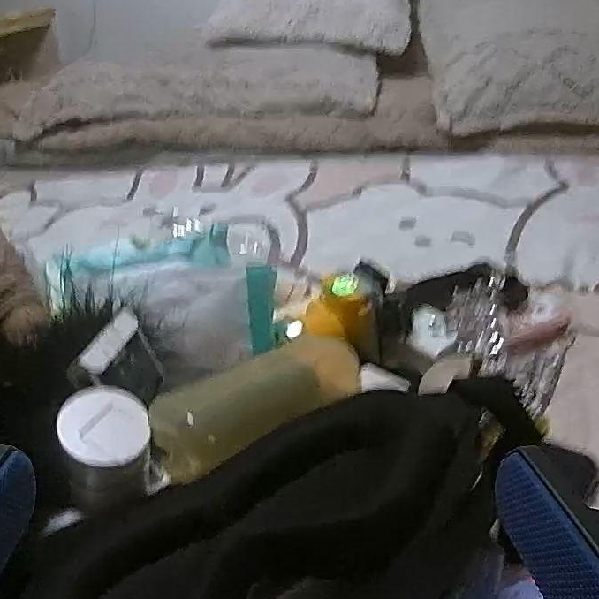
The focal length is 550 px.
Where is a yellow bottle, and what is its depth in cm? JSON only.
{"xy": [255, 402], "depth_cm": 28.9}
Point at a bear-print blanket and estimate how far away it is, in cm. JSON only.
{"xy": [439, 199], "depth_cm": 63.1}
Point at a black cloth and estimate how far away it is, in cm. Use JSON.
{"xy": [264, 517], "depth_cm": 19.4}
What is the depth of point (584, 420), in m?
0.311
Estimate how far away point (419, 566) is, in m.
0.169
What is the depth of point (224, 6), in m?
0.939
